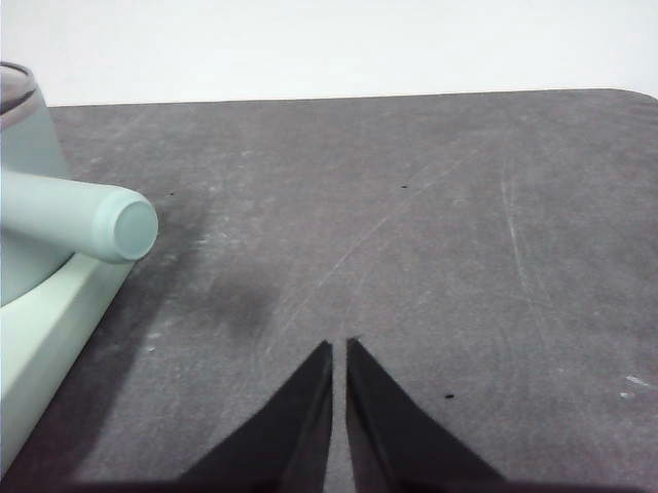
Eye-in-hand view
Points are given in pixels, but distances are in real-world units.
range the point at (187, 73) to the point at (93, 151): 8 inches
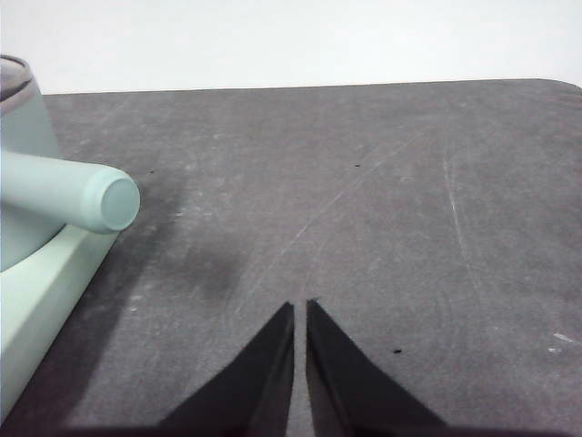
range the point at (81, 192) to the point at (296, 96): 20 inches
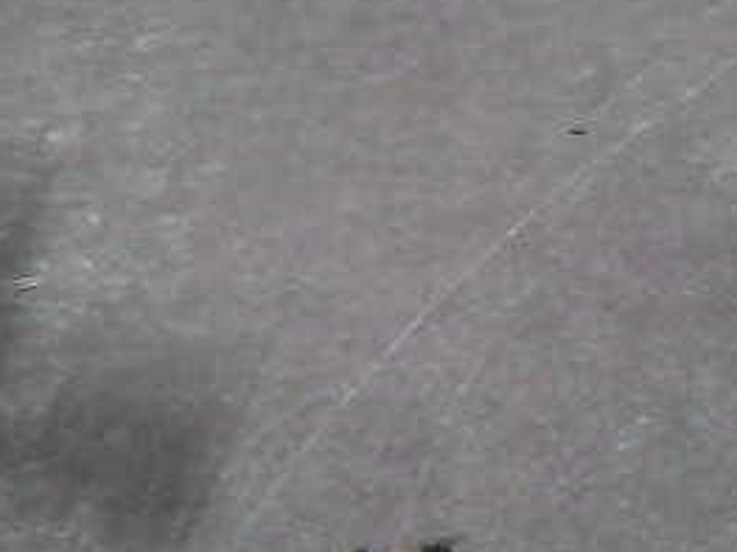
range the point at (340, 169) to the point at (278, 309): 3 inches
